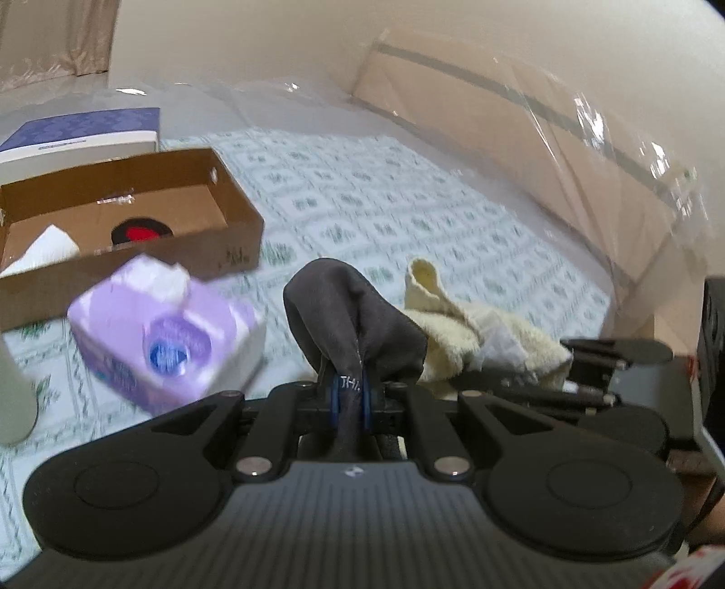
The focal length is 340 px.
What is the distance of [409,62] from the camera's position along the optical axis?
1315mm

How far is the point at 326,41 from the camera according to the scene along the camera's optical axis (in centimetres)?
129.1

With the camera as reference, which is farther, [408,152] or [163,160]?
[408,152]

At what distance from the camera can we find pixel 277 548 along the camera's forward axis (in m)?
0.039

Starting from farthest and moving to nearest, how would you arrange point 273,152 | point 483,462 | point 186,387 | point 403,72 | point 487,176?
1. point 403,72
2. point 487,176
3. point 273,152
4. point 186,387
5. point 483,462

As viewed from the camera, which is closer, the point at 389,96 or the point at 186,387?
the point at 186,387

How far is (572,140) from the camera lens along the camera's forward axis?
2.985 ft

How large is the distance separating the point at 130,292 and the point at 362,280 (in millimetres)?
167

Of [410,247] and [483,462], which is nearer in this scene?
[483,462]

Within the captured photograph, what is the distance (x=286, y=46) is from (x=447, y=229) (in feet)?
3.991

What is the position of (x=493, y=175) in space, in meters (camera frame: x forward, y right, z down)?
(1.089, 0.502, -0.398)

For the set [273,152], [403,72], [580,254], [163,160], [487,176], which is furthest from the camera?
[403,72]

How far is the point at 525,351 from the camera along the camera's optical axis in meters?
0.181

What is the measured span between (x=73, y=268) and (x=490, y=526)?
0.324m

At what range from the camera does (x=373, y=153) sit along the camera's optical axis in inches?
33.32

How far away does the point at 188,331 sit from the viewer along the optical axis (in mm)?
199

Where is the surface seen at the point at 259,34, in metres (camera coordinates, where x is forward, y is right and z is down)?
(1.090, -0.390, -1.059)

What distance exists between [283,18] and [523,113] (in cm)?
105.8

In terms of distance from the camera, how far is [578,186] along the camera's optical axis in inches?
36.75

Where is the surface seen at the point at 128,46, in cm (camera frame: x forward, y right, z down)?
(79.4, -82.6, -88.3)

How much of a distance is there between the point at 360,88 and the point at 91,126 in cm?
143.5

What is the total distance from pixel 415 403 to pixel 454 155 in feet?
3.973

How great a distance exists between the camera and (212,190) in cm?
45.3
